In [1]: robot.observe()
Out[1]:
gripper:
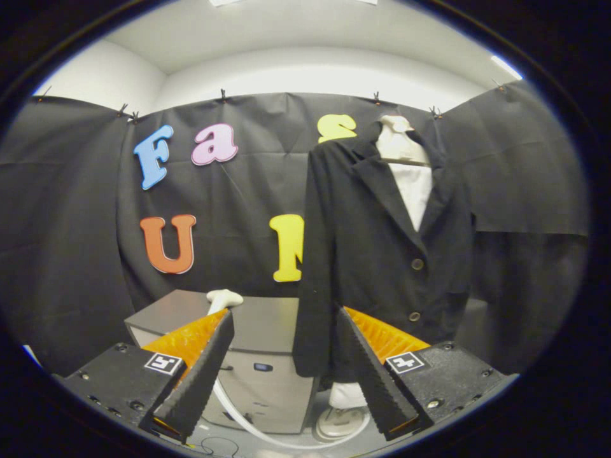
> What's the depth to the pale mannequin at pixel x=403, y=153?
38.4 cm
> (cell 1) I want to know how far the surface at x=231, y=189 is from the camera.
78.2 cm
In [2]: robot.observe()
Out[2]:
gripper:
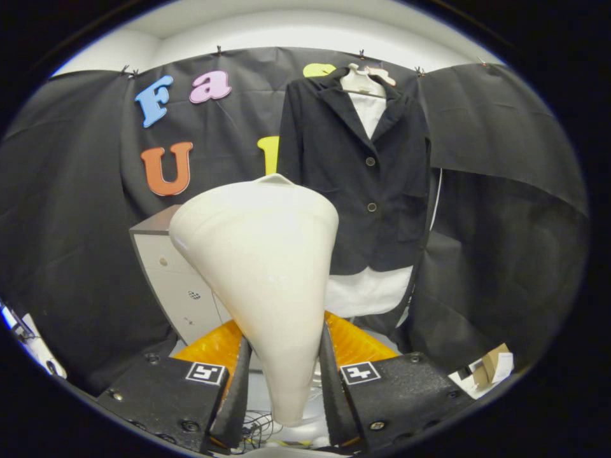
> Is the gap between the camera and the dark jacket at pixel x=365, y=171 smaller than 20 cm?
No
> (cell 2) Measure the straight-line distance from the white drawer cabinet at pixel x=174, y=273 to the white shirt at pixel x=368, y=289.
56.9 cm
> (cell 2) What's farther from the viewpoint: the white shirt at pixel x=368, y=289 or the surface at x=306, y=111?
The white shirt at pixel x=368, y=289
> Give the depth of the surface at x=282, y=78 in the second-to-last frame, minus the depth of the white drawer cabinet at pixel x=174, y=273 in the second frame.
28.9 cm
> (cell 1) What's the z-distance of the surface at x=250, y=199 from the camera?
78.7 cm
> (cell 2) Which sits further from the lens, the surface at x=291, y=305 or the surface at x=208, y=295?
The surface at x=208, y=295
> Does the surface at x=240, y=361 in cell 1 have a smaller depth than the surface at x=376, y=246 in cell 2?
Yes
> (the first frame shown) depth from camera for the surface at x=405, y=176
36.5 cm
